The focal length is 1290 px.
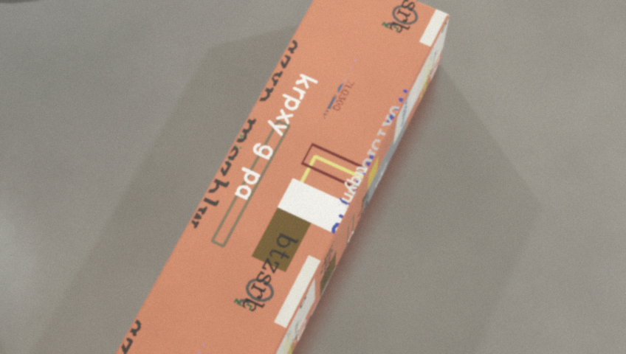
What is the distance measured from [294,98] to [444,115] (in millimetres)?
70

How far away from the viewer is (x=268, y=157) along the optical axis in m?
0.44

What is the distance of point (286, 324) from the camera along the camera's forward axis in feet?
1.38

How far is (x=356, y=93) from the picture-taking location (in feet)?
1.48

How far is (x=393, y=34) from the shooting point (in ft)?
1.51

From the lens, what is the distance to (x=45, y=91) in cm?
49.6

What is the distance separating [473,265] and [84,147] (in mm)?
153

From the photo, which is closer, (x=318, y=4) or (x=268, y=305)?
(x=268, y=305)

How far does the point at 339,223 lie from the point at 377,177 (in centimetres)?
4.2

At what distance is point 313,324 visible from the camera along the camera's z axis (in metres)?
0.46

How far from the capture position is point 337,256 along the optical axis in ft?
1.51

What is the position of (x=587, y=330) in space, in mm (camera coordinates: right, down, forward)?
(99, 55, 461)

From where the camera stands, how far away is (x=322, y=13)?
464mm

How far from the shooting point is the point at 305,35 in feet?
1.51

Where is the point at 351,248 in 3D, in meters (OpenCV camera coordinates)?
(0.014, 0.026, 0.472)

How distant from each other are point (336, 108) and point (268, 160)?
0.03m

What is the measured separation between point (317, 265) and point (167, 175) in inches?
3.29

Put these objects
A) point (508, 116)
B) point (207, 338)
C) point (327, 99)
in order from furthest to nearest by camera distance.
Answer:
point (508, 116)
point (327, 99)
point (207, 338)

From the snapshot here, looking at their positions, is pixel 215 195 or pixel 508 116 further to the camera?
pixel 508 116

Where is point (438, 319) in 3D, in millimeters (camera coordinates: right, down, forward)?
(45, 51, 462)

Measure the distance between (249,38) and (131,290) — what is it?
11.1 centimetres

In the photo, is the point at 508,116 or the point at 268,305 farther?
the point at 508,116

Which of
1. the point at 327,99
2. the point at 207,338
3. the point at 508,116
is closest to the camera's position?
the point at 207,338
